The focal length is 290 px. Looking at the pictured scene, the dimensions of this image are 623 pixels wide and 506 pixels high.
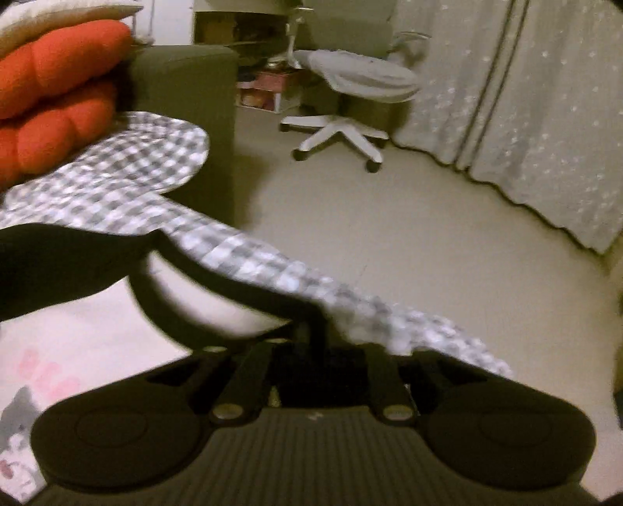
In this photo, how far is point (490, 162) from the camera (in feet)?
4.082

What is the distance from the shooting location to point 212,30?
1.011 metres

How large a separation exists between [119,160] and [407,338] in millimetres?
460

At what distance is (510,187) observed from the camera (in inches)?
49.08

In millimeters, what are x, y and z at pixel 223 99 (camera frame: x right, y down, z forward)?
(-179, -319, 504)

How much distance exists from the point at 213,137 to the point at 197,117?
0.227ft

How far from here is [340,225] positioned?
3.101 ft

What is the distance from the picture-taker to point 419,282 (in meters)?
0.831

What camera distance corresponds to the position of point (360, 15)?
3.185 ft

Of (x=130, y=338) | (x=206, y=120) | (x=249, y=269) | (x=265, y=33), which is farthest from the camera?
(x=265, y=33)

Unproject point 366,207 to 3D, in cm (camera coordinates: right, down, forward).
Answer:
(19.7, -18.3, 103.5)

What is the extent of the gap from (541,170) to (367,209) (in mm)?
1025

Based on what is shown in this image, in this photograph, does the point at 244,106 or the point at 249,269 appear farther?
the point at 244,106

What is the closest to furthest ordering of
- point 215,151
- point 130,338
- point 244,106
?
point 130,338 < point 215,151 < point 244,106

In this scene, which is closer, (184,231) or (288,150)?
(184,231)

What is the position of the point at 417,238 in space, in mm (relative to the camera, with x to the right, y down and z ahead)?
(367, -70, 969)

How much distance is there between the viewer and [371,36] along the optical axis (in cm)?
104.9

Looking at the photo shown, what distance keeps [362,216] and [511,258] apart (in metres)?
0.670

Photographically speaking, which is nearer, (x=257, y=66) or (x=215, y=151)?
(x=215, y=151)

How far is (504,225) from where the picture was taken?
1.153m

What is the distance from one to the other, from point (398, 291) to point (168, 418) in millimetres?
798

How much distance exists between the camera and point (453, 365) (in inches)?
2.94

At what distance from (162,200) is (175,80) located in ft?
0.809
